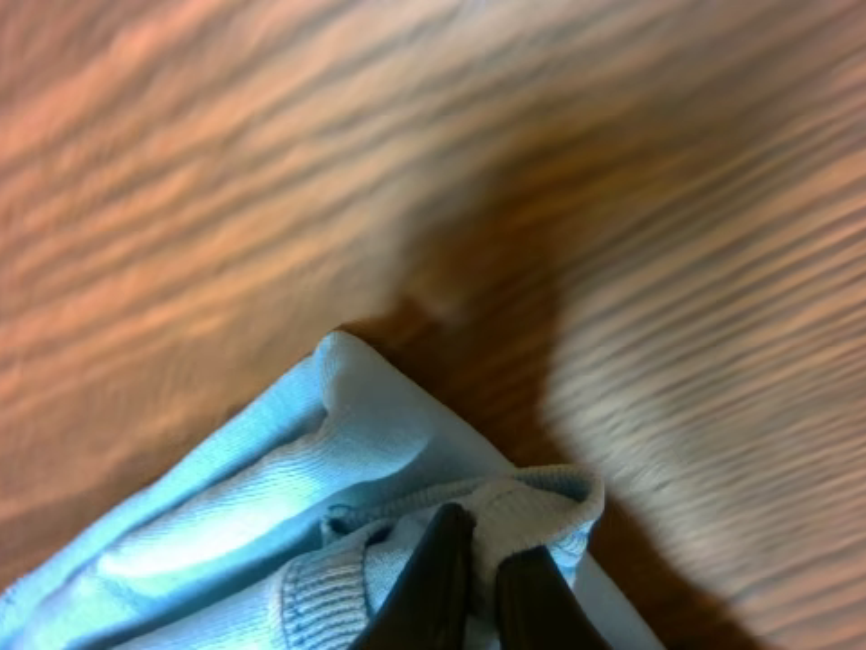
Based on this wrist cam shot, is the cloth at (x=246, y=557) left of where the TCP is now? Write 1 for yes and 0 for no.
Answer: 1
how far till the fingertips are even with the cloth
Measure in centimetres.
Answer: 2.3 cm.
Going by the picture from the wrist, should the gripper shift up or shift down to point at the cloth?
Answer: Down.
